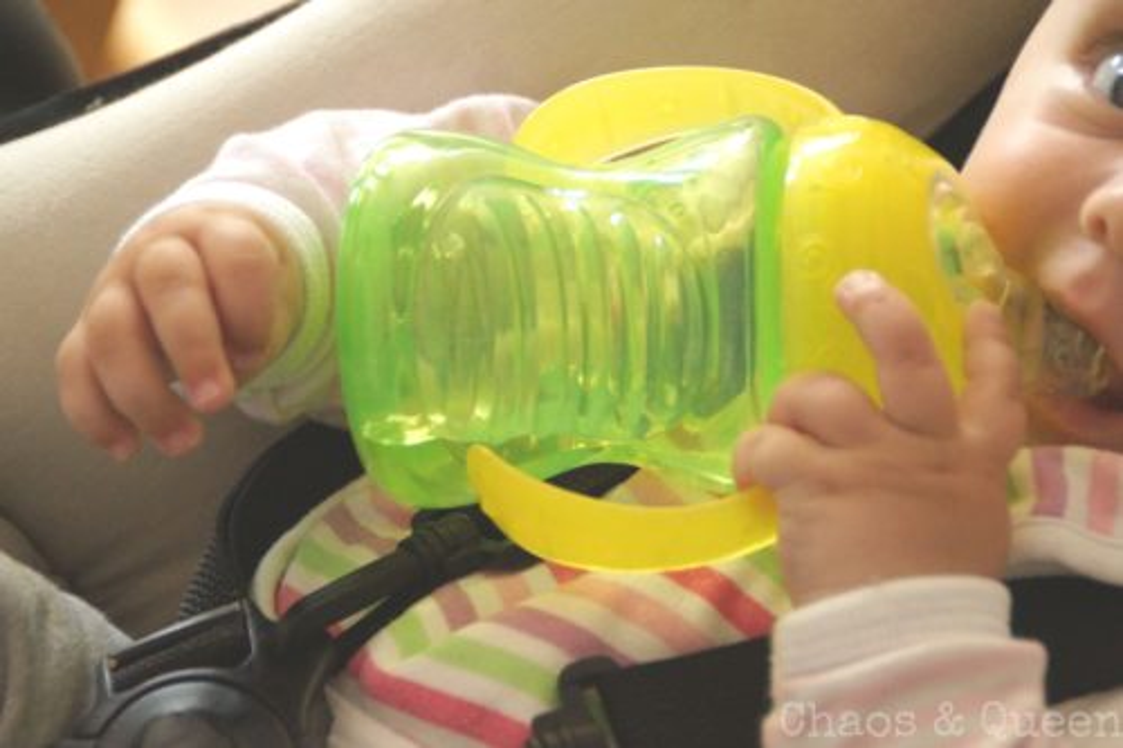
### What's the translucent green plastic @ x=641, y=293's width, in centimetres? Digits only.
6.4

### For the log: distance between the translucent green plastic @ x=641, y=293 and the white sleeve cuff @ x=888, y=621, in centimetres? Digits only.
8.4

